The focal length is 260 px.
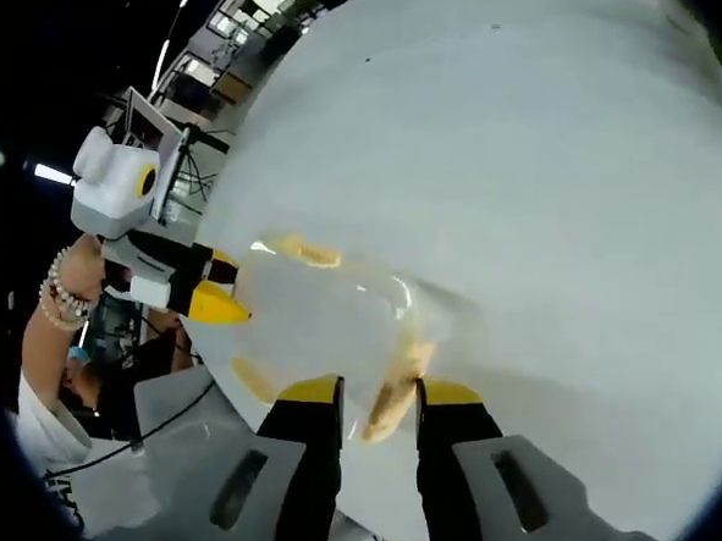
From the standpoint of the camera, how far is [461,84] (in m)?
0.21

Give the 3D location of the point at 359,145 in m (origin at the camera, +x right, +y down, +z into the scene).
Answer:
(-0.003, -0.144, 0.276)

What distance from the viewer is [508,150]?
0.559ft

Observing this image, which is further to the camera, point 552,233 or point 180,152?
point 180,152

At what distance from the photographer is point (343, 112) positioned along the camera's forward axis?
0.32 m

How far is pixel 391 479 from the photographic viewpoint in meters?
0.17

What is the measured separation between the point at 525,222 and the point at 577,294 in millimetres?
64

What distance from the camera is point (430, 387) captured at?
0.310ft

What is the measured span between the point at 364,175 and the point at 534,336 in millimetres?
218

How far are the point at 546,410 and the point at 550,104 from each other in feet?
0.82

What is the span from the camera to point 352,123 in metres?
0.30

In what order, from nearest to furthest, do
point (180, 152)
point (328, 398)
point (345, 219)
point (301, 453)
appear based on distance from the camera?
point (301, 453)
point (328, 398)
point (345, 219)
point (180, 152)

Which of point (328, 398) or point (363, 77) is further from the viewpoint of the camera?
point (363, 77)

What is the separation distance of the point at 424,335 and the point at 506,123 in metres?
0.20

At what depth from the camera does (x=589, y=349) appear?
4.39 inches

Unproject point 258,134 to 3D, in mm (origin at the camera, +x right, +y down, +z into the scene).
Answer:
(-241, -311, 506)

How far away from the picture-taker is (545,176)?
14.9 centimetres

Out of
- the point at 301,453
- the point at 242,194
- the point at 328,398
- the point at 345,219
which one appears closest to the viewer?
the point at 301,453

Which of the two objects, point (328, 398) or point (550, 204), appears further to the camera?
point (550, 204)

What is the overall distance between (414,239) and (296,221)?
6.61 inches

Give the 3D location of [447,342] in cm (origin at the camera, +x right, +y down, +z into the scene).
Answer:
(6.2, 5.2, 17.4)

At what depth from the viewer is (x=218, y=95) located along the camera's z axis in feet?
11.13

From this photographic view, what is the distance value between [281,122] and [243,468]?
54.0 centimetres
